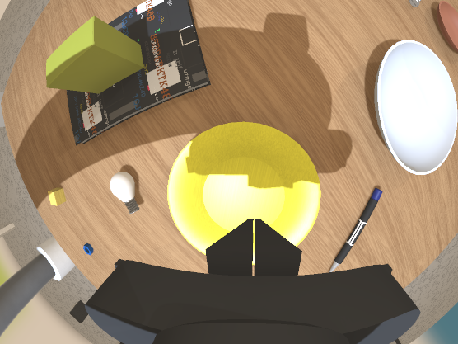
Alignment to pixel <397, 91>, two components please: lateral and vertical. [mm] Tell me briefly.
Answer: Approximately 160mm to the right and 115mm up.
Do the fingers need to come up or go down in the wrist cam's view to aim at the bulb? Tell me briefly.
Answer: Go up.
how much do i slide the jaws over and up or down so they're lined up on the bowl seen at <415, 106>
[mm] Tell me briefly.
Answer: About 192mm to the right and 103mm up.
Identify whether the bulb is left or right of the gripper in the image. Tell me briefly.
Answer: Easy: left.
